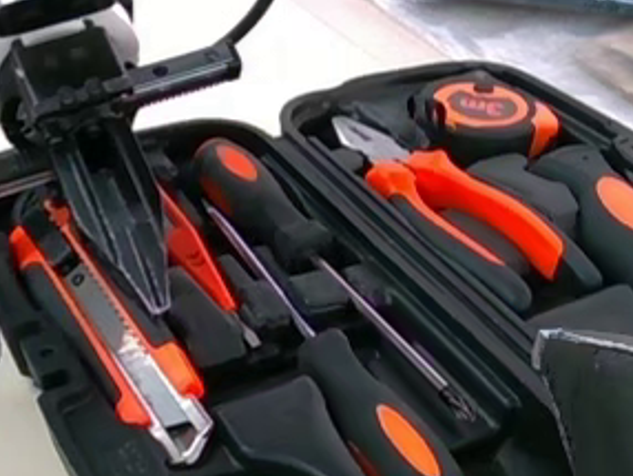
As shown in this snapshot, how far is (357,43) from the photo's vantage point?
602 mm

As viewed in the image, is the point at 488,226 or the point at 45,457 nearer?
the point at 45,457

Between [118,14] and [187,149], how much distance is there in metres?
0.102

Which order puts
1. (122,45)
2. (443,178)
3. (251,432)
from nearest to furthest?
1. (251,432)
2. (122,45)
3. (443,178)

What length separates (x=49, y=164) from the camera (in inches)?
12.40

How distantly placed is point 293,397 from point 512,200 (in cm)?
14.0

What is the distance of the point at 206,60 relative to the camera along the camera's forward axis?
329 millimetres

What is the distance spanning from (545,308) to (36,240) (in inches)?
7.55

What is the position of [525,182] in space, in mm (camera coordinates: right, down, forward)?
(87, -22, 385)

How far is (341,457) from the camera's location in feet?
0.856

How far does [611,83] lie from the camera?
520 mm

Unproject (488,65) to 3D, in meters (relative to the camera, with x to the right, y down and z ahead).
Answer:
(0.086, -0.087, 0.468)

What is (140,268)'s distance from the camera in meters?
0.299

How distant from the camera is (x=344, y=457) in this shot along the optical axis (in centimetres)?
26.1

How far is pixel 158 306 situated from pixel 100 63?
0.086 meters

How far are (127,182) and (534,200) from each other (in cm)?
16.8

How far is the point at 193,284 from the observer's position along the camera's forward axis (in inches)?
12.30

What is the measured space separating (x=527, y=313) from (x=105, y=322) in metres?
0.155

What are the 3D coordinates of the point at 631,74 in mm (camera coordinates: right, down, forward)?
(175, -90, 523)

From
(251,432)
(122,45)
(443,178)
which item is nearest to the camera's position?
(251,432)

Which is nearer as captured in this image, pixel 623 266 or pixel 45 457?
pixel 45 457

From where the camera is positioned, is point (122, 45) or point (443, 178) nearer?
point (122, 45)

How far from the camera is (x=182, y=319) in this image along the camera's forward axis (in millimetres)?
300
